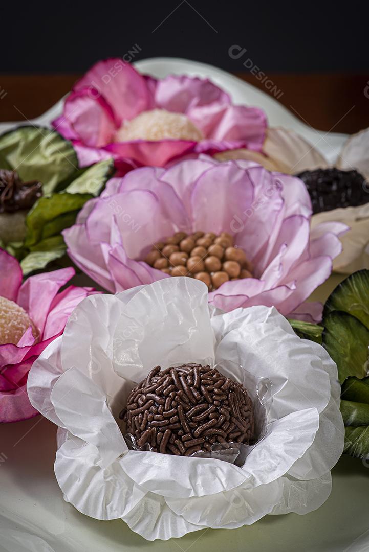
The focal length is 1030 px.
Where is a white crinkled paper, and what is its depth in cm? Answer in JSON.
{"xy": [182, 481], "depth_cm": 23.2}
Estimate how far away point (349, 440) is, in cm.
25.5
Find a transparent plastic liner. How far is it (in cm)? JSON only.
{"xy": [258, 411], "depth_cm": 26.0}
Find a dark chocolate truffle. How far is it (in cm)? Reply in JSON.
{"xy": [188, 410], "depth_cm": 25.0}
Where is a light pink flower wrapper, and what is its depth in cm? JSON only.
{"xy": [217, 211], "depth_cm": 32.7}
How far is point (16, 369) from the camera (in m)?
0.262
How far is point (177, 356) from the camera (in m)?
0.267
